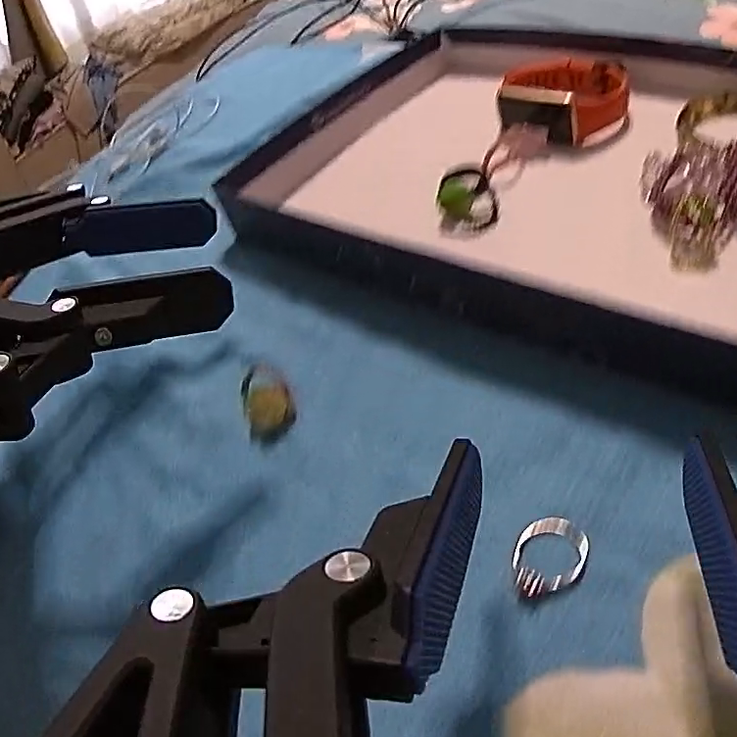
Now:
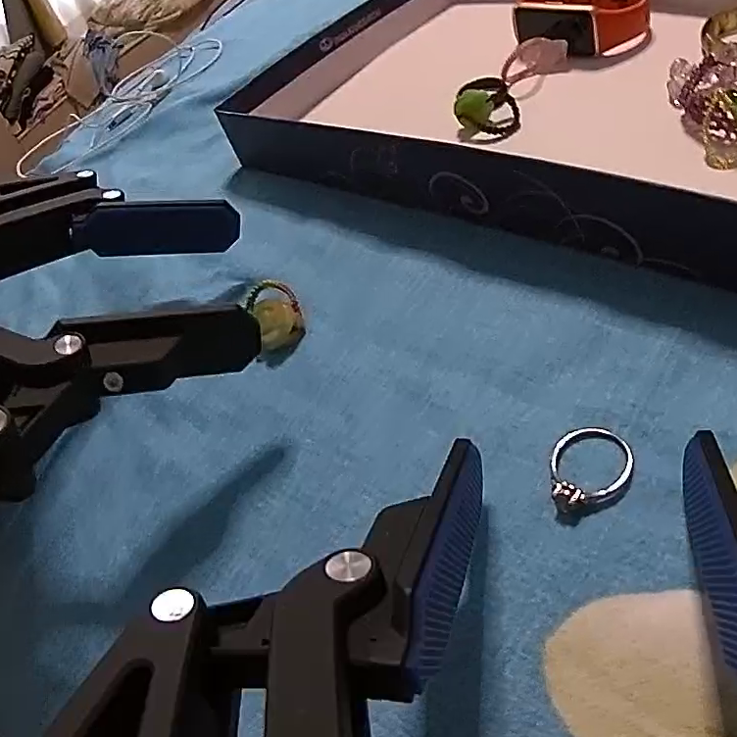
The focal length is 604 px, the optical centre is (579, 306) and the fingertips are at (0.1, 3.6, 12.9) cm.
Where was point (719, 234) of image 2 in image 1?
[677, 344]
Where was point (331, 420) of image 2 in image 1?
[318, 501]
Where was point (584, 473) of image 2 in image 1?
[544, 563]
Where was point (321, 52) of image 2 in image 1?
[314, 128]
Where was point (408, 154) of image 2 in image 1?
[391, 250]
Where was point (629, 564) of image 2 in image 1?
[580, 644]
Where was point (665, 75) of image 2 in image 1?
[639, 169]
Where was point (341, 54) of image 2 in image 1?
[332, 129]
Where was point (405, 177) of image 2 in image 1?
[388, 270]
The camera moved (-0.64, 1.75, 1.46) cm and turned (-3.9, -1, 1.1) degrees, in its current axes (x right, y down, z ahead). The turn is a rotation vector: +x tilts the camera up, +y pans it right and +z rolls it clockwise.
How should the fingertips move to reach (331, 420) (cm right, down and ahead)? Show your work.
Match in image 1: (318, 501)
Lens distortion: too large to triangulate
Estimated depth: about 14.9 cm
Right of the camera: about -6.6 cm
Down from the camera: about 3.0 cm
Offset = (right, down, depth) - fingertips = (-6.6, 3.0, 14.9) - (0.1, 3.6, 12.9) = (-6.7, -0.6, 2.0) cm
If I closed now, would that point be between the fingertips? no
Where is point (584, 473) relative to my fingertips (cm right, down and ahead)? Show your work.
Match in image 1: (544, 563)
Lens distortion: too large to triangulate
Estimated depth: about 13.1 cm
Right of the camera = (x - centre x) * depth / focal length = (584 - 579) * 13.1 / 604 = 0.1 cm
Down from the camera = (y - centre y) * depth / focal length = (473 - 306) * 13.1 / 604 = 3.6 cm
Offset = (right, down, depth) - fingertips = (0.1, 3.6, 13.1) - (0.1, 3.6, 12.9) = (0.0, 0.0, 0.2) cm
If I closed now, would that point be between the fingertips? yes
